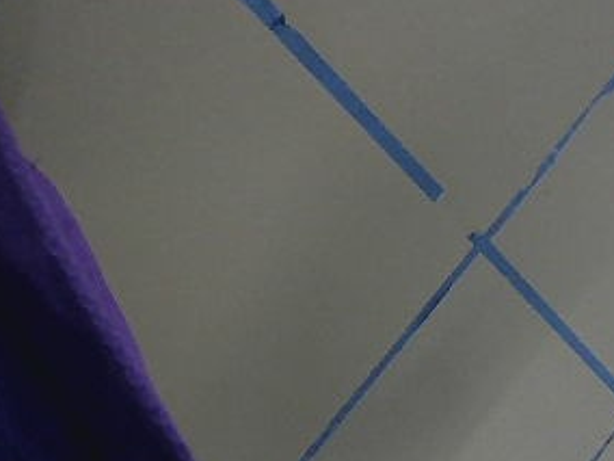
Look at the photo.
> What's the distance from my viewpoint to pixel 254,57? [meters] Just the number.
0.483
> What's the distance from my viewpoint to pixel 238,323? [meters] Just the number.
0.575
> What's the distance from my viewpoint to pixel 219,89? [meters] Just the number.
0.479
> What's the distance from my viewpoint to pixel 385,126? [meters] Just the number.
0.568
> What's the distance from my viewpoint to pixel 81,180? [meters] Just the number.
0.456
